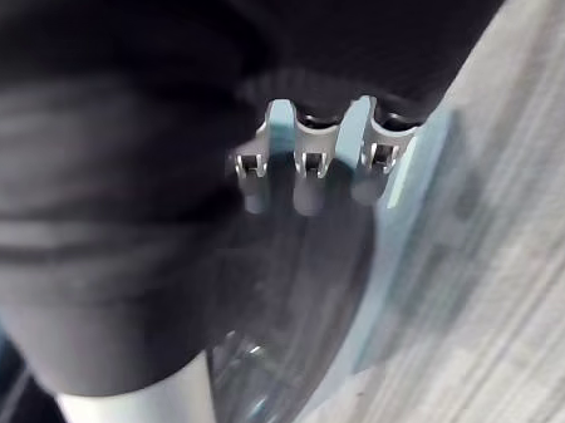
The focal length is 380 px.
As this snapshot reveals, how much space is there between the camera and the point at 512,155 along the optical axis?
1.815 ft

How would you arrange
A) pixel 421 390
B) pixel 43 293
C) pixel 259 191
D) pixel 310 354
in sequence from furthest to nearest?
pixel 421 390
pixel 310 354
pixel 259 191
pixel 43 293

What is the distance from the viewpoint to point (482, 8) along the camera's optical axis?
67 mm

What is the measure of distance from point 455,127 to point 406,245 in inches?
8.47

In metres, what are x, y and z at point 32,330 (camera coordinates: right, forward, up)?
(-0.036, 0.055, -0.017)

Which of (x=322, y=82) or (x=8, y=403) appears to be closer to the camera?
(x=322, y=82)

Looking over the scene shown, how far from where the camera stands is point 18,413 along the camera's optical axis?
0.19 metres

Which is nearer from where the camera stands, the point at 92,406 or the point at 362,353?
the point at 92,406

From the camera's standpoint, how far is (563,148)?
514 mm

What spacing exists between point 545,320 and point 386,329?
274mm

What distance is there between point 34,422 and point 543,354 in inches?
25.94

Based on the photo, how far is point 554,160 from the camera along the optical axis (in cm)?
52.2

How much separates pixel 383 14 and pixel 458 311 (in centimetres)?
67.4

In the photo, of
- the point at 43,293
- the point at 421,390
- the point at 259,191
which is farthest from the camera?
the point at 421,390

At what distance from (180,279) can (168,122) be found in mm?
24

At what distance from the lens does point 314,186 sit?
18.0 centimetres

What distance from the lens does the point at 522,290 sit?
0.57 m

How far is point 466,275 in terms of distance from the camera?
0.62m

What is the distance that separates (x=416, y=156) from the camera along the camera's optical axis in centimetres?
55.4

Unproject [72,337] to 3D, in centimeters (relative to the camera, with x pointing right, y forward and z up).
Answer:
(-3.1, 5.5, -1.9)

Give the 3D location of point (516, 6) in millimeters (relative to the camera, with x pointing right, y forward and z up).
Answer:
(322, 529, 280)

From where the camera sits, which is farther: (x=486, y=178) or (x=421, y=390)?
(x=421, y=390)

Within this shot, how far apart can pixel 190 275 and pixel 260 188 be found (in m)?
0.10
